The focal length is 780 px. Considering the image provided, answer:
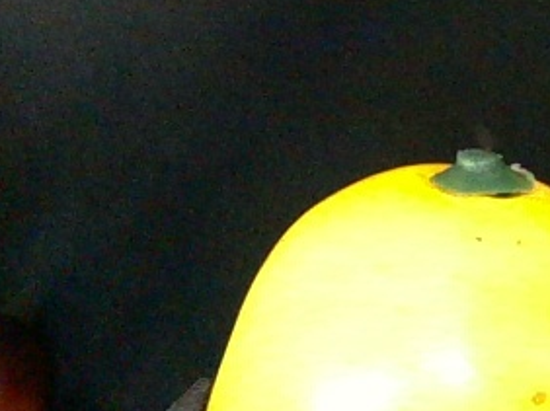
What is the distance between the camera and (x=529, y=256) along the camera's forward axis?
72mm

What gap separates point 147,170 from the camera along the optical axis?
15.95 inches

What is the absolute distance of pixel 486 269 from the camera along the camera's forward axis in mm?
71

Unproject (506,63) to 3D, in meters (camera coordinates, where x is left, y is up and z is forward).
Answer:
(-0.089, 0.055, 0.293)

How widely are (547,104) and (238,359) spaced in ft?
0.757

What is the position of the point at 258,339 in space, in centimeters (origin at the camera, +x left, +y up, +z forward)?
(0.2, -1.4, 8.0)

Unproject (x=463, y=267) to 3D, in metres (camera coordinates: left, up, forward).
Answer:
(-0.018, -0.006, 0.071)

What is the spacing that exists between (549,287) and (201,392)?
0.145 feet

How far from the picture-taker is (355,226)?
80 millimetres

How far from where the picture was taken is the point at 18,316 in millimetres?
442

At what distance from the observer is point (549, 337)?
6.6 cm

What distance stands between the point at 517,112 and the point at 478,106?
1.7 centimetres

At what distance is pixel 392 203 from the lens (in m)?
0.081

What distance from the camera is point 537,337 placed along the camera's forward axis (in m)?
0.066

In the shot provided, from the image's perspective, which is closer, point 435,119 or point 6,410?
point 435,119

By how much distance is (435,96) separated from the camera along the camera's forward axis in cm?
31.1

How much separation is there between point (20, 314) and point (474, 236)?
403mm

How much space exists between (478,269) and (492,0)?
25.3cm
